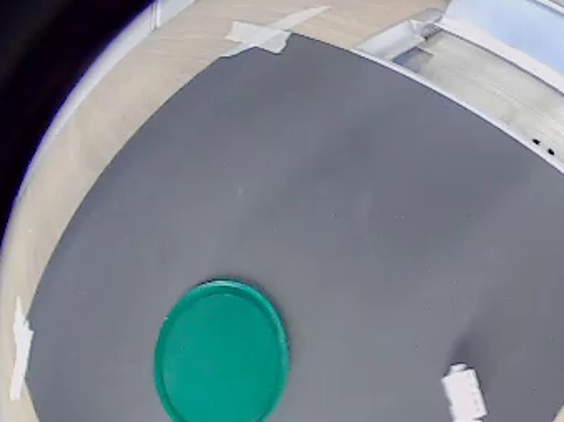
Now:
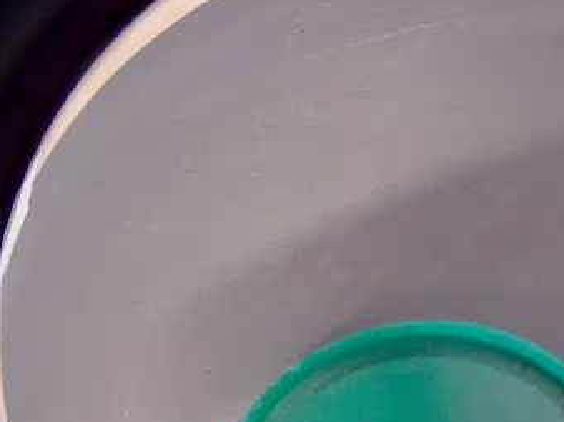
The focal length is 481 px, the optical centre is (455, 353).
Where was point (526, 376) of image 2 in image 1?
[226, 292]
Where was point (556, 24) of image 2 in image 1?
[228, 145]
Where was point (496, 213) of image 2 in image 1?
[211, 247]
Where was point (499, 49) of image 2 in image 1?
[206, 178]
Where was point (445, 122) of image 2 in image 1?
[191, 224]
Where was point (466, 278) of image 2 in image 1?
[206, 272]
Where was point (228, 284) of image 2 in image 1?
[145, 308]
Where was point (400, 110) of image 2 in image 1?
[178, 227]
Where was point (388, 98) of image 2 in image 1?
[174, 224]
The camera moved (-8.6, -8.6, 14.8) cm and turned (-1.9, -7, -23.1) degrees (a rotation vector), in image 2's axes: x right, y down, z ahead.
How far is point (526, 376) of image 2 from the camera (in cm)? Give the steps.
Match in image 1: (226, 292)
Lens distortion: too large to triangulate
Estimated depth ≈ 9.0 cm
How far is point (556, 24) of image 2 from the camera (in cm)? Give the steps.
Match in image 1: (228, 145)
Lens distortion: too large to triangulate
Estimated depth ≈ 10.4 cm
